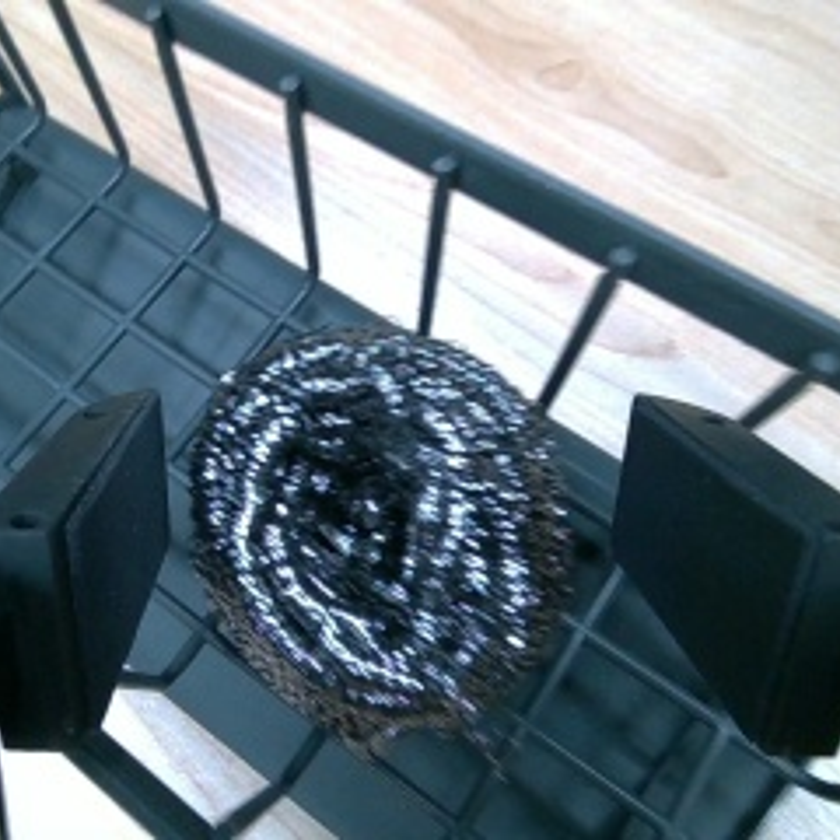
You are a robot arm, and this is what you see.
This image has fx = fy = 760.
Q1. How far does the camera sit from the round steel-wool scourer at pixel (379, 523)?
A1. about 0.095 m

